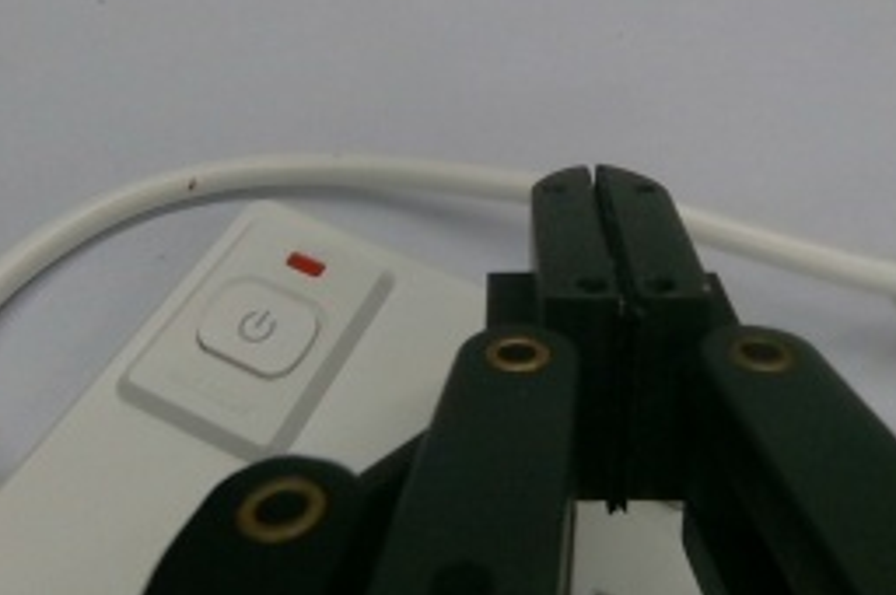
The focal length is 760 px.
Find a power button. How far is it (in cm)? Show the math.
Location: (260, 323)
Opposite edges: (210, 302), (307, 351)
Size in the image = √((307 - 210)² + (351 - 302)²) = 109 px
Actual size ≈ 1.9 cm
Distance = focal length × actual size / size in the image = 760 × 1.9 / 109 = 13.2 cm
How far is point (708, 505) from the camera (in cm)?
7.3
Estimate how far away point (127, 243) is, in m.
0.163
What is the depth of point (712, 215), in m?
0.152
